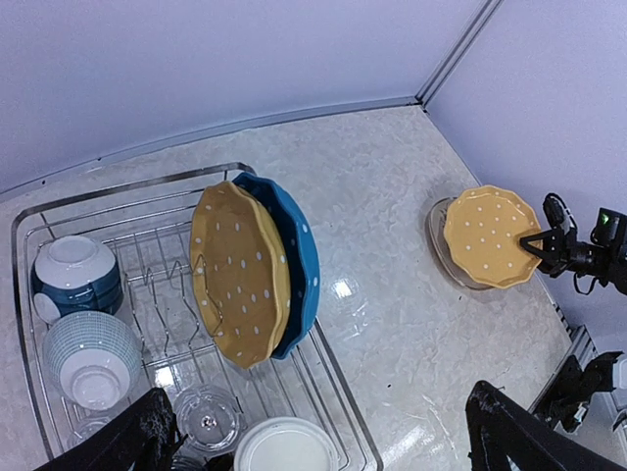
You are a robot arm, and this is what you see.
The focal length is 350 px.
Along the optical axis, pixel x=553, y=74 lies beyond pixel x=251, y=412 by 17.3cm.
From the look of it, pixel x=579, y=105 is 53.4cm from the camera.
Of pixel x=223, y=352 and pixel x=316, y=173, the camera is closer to pixel x=223, y=352.
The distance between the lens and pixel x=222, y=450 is 26.5cm.
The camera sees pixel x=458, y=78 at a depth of 76.7cm.
